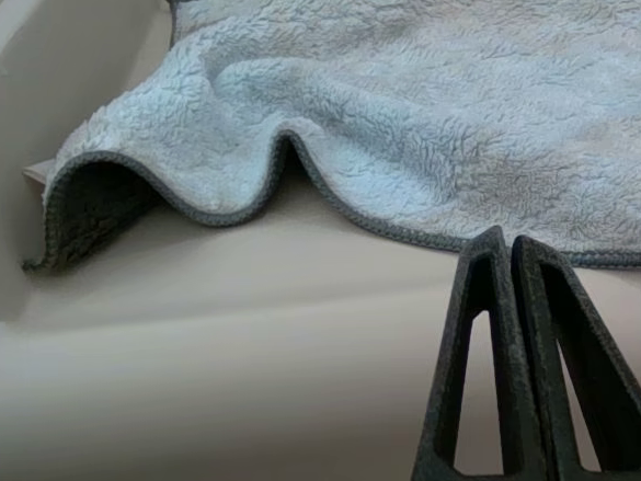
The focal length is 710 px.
For this image, determine the depth of the point at (572, 224). Report lengths in meters. Digits only.
0.217
What's the distance from my viewpoint to the point at (323, 141), in meters? Digits only.
0.263
Need to know the nearer one: the point at (191, 98) or the point at (306, 20).
point at (191, 98)
What's the camera depth reading for the point at (239, 152), in meters? Digits only.
0.276
